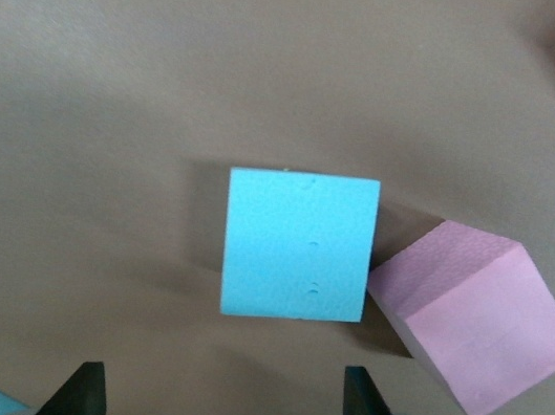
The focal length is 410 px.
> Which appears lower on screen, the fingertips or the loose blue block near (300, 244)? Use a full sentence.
The fingertips are lower in the picture.
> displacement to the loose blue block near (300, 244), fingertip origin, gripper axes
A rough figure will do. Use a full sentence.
Expressed in the hand's own frame, the displacement to the loose blue block near (300, 244) is 30 millimetres right, 57 millimetres up and 4 millimetres forward.
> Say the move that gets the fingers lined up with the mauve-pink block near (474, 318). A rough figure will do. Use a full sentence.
Aiming the tool tip at the mauve-pink block near (474, 318) without moving forward requires 107 millimetres right and 24 millimetres up.
